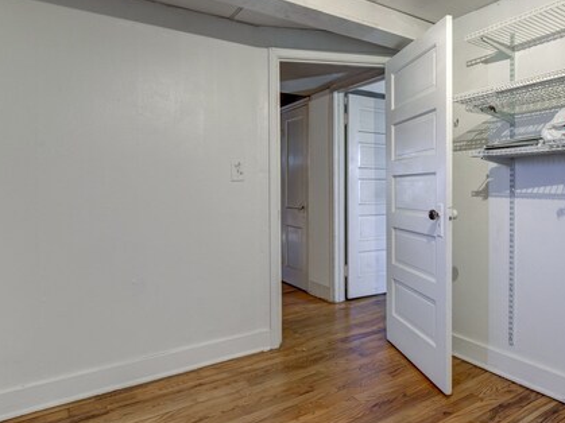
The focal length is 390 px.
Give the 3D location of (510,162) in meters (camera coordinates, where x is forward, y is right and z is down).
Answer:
(1.95, 1.23, -0.26)

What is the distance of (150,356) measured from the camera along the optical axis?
233 cm

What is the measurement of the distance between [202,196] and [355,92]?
1881 mm

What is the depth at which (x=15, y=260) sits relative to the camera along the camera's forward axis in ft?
6.63

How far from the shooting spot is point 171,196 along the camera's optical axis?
2332mm

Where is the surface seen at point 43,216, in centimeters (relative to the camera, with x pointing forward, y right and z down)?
(206, -111, 1)

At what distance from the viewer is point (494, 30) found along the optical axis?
1.70 m

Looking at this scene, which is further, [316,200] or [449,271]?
[316,200]

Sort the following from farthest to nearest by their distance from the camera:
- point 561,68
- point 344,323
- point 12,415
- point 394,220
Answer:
point 344,323 > point 394,220 > point 12,415 > point 561,68

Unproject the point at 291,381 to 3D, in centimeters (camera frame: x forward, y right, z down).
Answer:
(221, 7, 92)

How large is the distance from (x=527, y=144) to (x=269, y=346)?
6.39 feet

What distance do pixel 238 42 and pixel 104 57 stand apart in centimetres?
75

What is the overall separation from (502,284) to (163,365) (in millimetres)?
1933

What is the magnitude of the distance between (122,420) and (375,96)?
307 cm

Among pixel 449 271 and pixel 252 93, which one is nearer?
pixel 449 271

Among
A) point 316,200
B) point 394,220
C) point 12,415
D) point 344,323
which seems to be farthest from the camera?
point 316,200

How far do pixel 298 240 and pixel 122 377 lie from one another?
2187mm

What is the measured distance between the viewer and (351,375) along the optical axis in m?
2.23

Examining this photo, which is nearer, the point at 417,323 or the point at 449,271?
the point at 449,271

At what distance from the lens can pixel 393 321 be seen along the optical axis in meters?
2.56

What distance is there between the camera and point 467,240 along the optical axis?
2.25 metres

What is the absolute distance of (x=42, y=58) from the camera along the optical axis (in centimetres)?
200

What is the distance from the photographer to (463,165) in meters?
2.23
